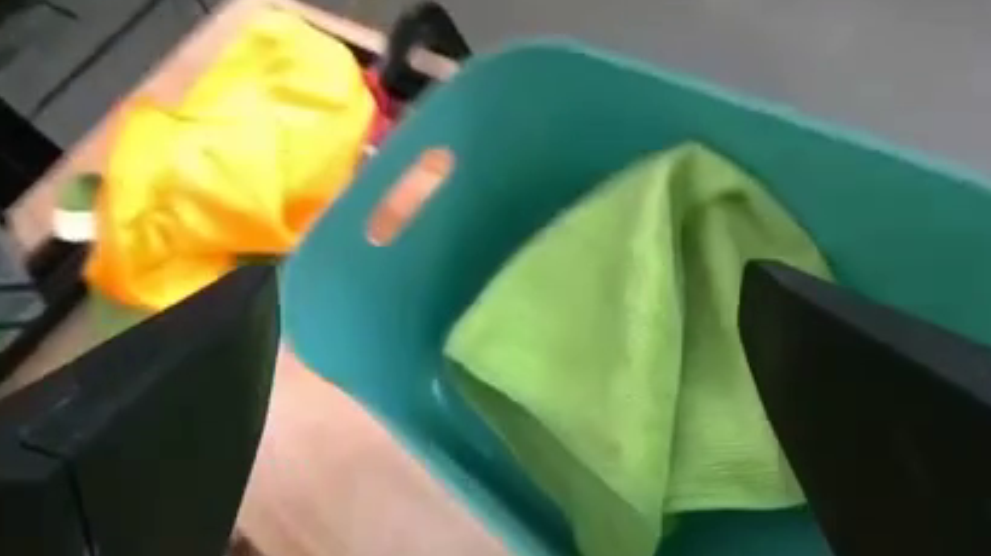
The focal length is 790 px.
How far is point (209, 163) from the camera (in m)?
0.52
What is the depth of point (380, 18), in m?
2.27
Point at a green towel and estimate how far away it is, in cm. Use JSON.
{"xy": [593, 344], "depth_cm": 30.9}
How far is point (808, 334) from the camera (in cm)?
9.0
